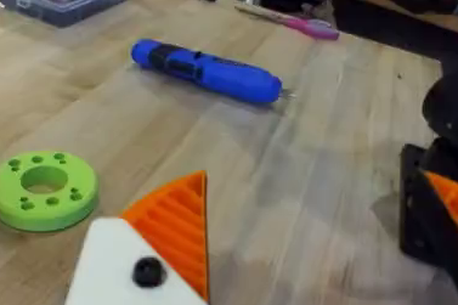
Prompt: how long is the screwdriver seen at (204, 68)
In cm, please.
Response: 21 centimetres

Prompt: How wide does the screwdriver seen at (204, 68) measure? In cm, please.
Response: 4 centimetres

